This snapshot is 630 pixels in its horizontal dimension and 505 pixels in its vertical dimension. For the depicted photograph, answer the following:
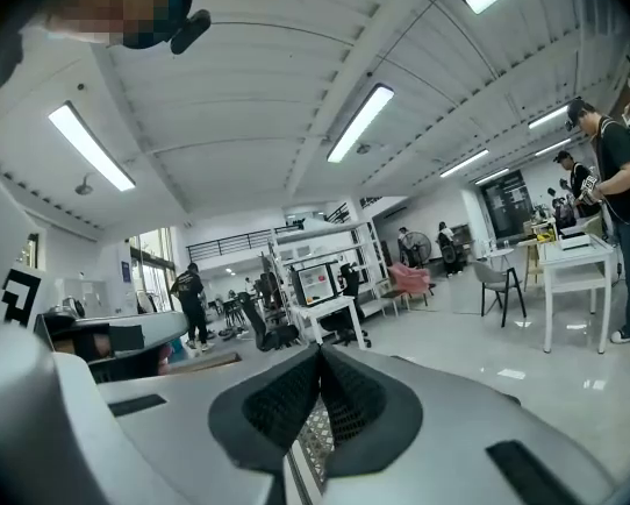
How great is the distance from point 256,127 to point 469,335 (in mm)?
3282

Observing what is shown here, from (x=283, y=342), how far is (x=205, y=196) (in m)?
2.586

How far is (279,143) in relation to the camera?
205.5 centimetres

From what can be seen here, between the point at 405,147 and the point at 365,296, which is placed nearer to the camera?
the point at 405,147

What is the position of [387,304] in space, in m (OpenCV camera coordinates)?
(1.394, 0.991, 3.116)

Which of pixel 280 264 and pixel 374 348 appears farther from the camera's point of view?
pixel 280 264

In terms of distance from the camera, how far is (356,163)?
2.972 meters

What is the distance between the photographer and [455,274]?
3755mm

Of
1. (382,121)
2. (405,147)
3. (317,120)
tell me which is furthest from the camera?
(405,147)

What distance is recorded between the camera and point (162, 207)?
7.174ft

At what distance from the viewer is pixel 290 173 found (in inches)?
110.64

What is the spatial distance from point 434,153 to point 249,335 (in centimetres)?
522.7

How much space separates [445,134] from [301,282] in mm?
3436

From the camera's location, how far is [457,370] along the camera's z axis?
1047 mm

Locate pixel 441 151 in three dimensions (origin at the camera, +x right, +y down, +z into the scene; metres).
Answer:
(2.587, -2.130, 2.881)

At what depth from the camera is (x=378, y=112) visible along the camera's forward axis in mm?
1380

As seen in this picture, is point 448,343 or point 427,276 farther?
point 427,276

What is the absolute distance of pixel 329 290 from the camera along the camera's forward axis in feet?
7.094

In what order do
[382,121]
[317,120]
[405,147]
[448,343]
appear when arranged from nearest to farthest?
[448,343] < [317,120] < [382,121] < [405,147]

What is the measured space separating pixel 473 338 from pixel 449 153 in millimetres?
3677

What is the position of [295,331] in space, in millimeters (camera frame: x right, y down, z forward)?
(-263, 1050, 2212)

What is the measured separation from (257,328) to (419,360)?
189.7 cm

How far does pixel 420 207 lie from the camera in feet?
14.627
